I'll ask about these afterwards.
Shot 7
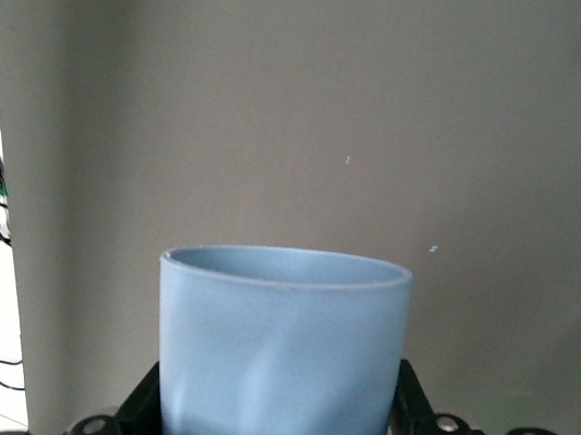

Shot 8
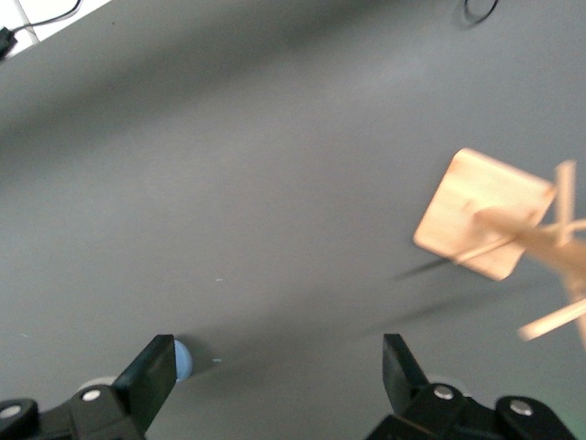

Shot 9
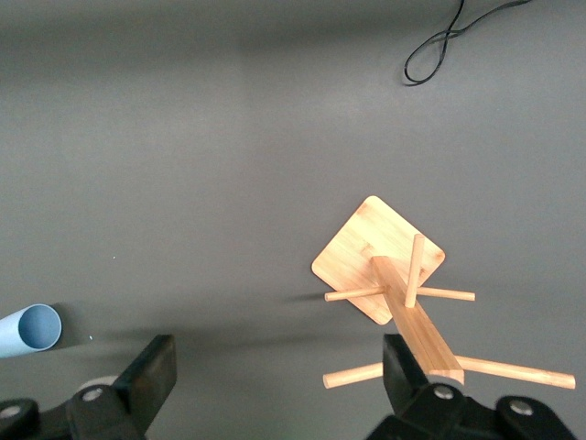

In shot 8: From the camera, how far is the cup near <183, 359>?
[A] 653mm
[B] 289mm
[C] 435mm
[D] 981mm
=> [A] 653mm
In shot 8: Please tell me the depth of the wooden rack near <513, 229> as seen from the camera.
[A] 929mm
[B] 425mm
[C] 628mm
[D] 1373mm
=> [B] 425mm
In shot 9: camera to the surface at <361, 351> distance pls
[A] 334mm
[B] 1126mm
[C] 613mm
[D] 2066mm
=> [C] 613mm
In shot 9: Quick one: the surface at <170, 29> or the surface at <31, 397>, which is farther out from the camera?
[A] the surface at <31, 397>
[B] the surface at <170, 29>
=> [A] the surface at <31, 397>
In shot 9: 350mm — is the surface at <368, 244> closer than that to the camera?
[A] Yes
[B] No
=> [B] No
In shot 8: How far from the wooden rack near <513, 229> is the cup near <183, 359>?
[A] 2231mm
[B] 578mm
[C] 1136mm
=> [B] 578mm
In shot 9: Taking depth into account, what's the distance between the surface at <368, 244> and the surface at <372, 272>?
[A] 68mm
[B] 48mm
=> [B] 48mm
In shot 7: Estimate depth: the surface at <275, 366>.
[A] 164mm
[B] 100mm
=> [B] 100mm
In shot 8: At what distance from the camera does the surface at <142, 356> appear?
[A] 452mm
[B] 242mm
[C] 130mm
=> [C] 130mm
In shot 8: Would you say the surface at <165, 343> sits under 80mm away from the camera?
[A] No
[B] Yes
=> [A] No
